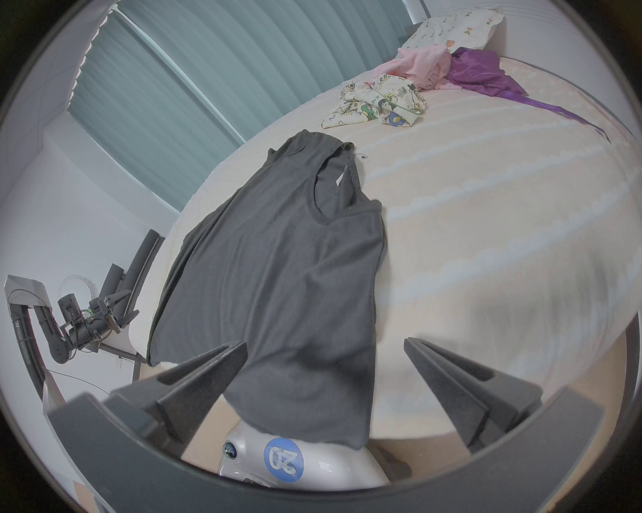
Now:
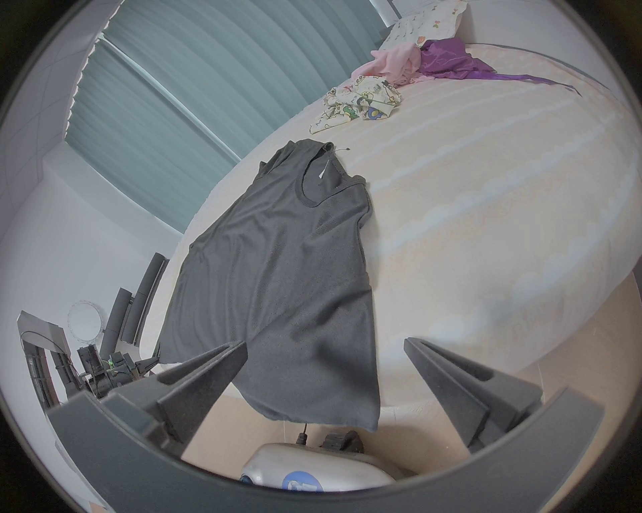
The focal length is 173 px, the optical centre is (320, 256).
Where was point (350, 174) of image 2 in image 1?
[366, 193]
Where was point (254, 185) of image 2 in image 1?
[260, 175]
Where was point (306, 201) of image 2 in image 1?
[317, 213]
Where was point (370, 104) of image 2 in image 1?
[393, 109]
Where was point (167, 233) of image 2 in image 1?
[163, 210]
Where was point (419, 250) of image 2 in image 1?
[431, 309]
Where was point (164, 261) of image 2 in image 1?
[158, 239]
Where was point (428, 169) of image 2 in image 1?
[453, 206]
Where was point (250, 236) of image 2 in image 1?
[251, 240]
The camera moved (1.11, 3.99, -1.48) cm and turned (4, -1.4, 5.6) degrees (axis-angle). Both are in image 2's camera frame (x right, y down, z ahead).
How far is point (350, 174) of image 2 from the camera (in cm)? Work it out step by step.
Same point in image 1: (366, 193)
Lens distortion: small
With the camera's turn undone = (366, 193) rotated by (-4, 1.4, -5.6) degrees = (364, 202)
Disparity in y = 202 − 174 = 28 px
Pixels from centre = 202 − 256 = -54 px
Depth = (focal length × move down − pixels from centre × move ahead) ÷ disparity = (173 × 3.99 − (-54) × (-1.48)) ÷ 28 = (690.27 − 79.92) ÷ 28 = 610.35 ÷ 28 = 21.8 cm
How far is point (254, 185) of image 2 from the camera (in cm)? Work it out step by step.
Same point in image 1: (260, 175)
Lens distortion: too large to triangulate
Depth by eye ≈ 42.3 cm
